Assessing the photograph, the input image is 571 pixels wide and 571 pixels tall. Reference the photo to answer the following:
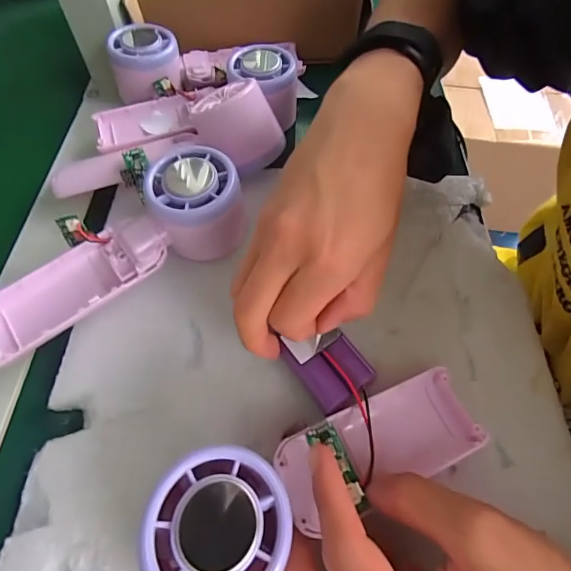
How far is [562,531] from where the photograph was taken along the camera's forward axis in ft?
0.687

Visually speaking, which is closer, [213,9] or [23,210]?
[213,9]

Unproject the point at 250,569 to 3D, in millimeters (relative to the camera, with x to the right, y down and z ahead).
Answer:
(-12, 99, 163)

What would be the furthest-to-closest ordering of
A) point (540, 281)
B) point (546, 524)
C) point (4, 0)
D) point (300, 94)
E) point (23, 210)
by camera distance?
point (23, 210)
point (4, 0)
point (300, 94)
point (540, 281)
point (546, 524)

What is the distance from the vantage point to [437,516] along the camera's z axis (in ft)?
0.562

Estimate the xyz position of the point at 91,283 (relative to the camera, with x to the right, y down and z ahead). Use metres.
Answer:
(-0.116, -0.003, 0.259)

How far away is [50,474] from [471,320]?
245 mm

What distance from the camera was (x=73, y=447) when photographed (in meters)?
0.231

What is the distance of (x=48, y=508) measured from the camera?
0.220 metres

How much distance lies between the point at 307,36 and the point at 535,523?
0.400 metres

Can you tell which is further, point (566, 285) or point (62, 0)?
point (62, 0)

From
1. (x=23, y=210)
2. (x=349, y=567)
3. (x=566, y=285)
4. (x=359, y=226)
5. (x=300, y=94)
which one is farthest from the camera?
(x=23, y=210)

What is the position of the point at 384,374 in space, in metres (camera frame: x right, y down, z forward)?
(0.059, 0.051, 0.252)

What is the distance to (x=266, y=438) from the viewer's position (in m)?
0.238

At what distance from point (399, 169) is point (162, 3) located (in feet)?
0.919

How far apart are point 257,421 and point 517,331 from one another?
0.165 meters

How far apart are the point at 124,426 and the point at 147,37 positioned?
31.9 cm

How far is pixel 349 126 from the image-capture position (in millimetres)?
198

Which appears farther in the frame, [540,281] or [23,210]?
[23,210]

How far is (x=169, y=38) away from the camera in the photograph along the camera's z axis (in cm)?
33.4

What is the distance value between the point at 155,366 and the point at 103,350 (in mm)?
32

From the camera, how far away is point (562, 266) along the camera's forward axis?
0.244 meters

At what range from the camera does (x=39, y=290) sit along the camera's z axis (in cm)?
25.3
